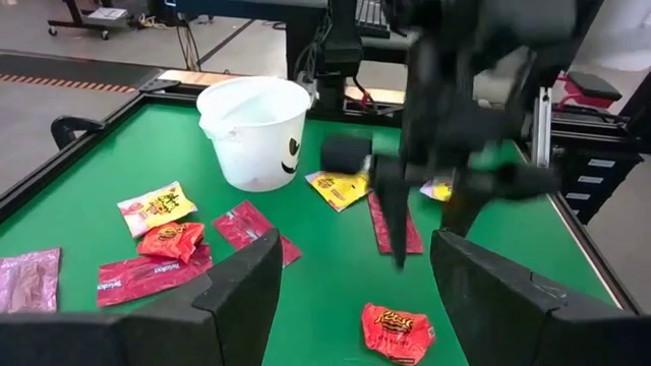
**Question:** Is the 0.06 m opening of the gripper too small for the bucket located at (251, 107)? (Y/N)
**Answer:** Y.

**Question:** I need the red wrapper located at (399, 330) at the bucket located at (251, 107). Do I move it left or right in the picture?
**Answer:** Left.

**Question:** Up or down in the image: which way must the yellow candy packet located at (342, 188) move to reach the bucket located at (251, 107)?
**Answer:** Up.

**Question:** Judging by the image, which way, down or up, should the bucket located at (251, 107) go to reach the red wrapper?
**Answer:** Down.

**Question:** The bucket located at (251, 107) stays put while the red wrapper is moved to it. Is that move closer to the camera or farther from the camera?
**Answer:** Farther.

